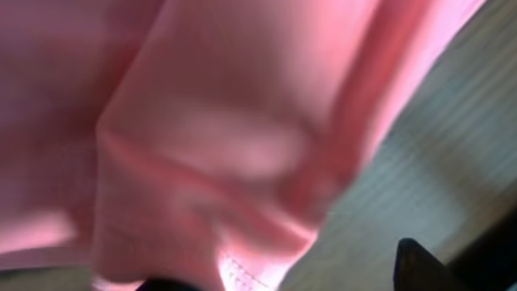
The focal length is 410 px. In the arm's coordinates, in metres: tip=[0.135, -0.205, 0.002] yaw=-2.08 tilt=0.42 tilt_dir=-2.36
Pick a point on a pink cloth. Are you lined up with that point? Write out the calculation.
Pink cloth: pixel (167, 44)
Going straight down, the gripper lands at: (290, 258)
Error right in the picture ≈ -0.018 m
Error up in the picture ≈ 0.052 m
Picture right, in the arm's axes = (cos(yaw), sin(yaw)) = (cos(-2.08), sin(-2.08)) = (-0.487, -0.873)
Picture up, in the arm's axes = (-sin(yaw), cos(yaw)) = (0.873, -0.487)
Move = error right · picture right + error up · picture up = -0.018 · (-0.487, -0.873) + 0.052 · (0.873, -0.487) = (0.054, -0.010) m
Target = tip + move = (0.135, -0.205) + (0.054, -0.010) = (0.189, -0.215) m
Distance to move = √(0.054² + (-0.010)²) = 0.055 m
Lined up (within 0.02 m)? 0.055 ≥ 0.02, so no
